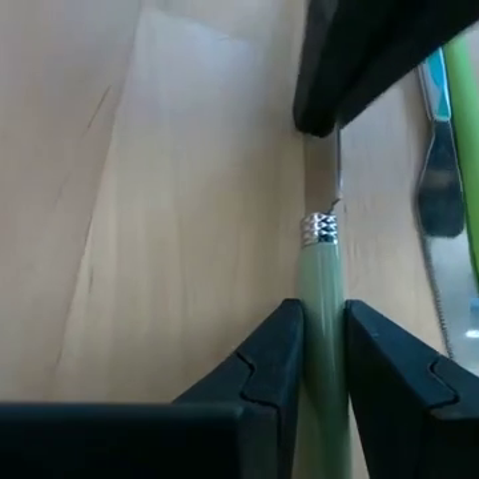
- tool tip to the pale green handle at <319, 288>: 14 millimetres
